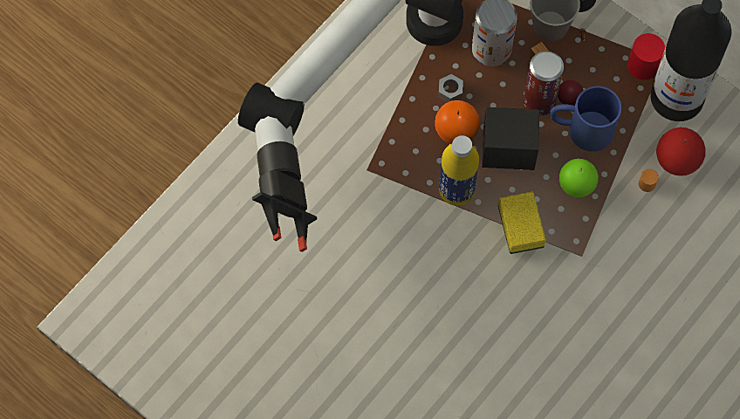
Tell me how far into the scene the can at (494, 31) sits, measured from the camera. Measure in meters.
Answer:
2.73 m
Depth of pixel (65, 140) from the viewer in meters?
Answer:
3.65 m
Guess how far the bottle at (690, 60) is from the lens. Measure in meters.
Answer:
2.61 m
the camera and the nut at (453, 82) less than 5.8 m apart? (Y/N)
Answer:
Y
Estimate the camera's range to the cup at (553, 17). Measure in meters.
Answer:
2.87 m
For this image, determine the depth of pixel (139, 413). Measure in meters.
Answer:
2.63 m
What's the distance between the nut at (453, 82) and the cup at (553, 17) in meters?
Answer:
0.21 m
